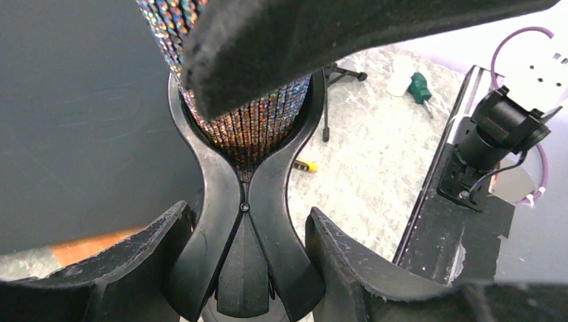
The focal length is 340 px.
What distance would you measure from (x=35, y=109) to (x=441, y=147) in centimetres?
57.1

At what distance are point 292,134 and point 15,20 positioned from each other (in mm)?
279

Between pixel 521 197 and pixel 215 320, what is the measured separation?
19.63 inches

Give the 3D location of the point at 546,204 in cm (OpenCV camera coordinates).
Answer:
(40.8, 6.9, 54.6)

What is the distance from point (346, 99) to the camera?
0.632m

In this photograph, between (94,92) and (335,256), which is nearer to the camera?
(335,256)

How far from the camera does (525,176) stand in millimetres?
576

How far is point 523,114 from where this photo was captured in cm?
45.3

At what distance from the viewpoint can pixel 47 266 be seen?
0.374m

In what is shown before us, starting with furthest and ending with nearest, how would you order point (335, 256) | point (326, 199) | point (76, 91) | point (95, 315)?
point (326, 199), point (76, 91), point (335, 256), point (95, 315)

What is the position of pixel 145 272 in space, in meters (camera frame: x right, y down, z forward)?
(-0.036, 0.029, 0.085)

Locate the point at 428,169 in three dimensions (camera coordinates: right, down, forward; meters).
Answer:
(0.231, 0.014, 0.559)

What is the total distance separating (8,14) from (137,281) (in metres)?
0.288

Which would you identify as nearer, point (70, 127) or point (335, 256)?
point (335, 256)

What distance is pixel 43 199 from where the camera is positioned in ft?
1.098

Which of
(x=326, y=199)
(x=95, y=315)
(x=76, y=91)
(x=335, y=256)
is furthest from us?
(x=326, y=199)

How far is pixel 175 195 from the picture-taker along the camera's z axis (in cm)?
38.9

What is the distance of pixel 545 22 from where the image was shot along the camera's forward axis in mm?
649

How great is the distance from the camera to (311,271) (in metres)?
0.103

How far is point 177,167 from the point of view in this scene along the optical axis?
0.372 meters

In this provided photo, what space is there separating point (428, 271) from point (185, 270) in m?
0.423

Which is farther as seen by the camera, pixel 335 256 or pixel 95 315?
pixel 335 256

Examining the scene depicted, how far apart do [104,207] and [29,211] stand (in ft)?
0.235
